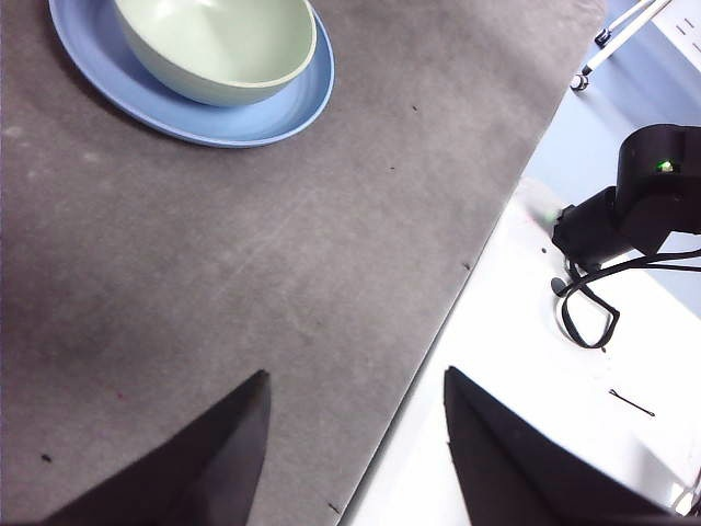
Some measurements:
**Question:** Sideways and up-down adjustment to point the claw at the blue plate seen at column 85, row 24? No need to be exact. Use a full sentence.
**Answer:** The end effector points straight at the blue plate seen at column 85, row 24 after shifting 0.19 m to the left and 0.10 m up.

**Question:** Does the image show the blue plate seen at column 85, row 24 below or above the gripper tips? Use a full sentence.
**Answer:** In the image, the blue plate seen at column 85, row 24 is above the gripper tips.

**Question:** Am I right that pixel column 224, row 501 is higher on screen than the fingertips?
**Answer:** No.

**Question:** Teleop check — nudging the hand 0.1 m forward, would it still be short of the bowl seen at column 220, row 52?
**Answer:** yes

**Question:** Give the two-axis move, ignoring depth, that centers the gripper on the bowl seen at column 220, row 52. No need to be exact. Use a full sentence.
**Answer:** The planar move that aligns the end effector with the bowl seen at column 220, row 52 is 0.11 m to the left and 0.09 m up.

